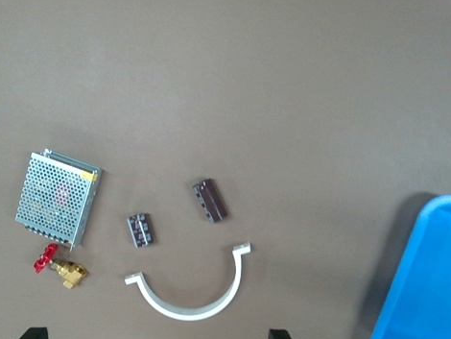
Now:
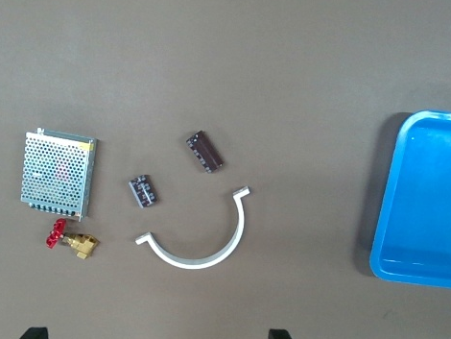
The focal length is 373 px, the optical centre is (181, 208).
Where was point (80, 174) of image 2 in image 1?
[78, 203]
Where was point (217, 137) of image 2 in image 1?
[225, 188]
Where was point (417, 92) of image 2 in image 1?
[446, 174]
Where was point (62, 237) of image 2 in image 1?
[51, 263]
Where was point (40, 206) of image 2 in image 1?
[34, 229]
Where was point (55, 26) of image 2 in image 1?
[78, 50]
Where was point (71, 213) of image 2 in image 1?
[64, 241]
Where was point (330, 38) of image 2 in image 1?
[359, 105]
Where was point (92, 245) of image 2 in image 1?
[80, 276]
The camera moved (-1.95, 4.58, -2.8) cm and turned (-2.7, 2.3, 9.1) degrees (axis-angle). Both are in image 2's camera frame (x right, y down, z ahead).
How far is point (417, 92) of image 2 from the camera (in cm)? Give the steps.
Match in image 1: (446, 174)
Lens distortion: small
With the camera's turn undone = (446, 174) rotated by (2.7, -2.3, -9.1) degrees = (416, 118)
Disparity in y = 118 - 92 = 26 px
Pixels from centre = 118 - 208 = -90 px
Depth = (focal length × move down - pixels from centre × move ahead) / disparity = (373 × 4.58 - (-90) × (-2.8)) / 26 = (1708.34 - 252) / 26 = 1456.34 / 26 = 56.0 cm
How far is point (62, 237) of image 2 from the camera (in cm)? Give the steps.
Match in image 1: (51, 263)
Lens distortion: small
With the camera's turn undone = (51, 263) rotated by (2.7, -2.3, -9.1) degrees = (44, 267)
Disparity in y = 267 - 237 = 30 px
Pixels from centre = 267 - 208 = 59 px
Depth = (focal length × move down - pixels from centre × move ahead) / disparity = (373 × 4.58 - 59 × (-2.8)) / 30 = (1708.34 - (-165.2)) / 30 = 1873.54 / 30 = 62.5 cm
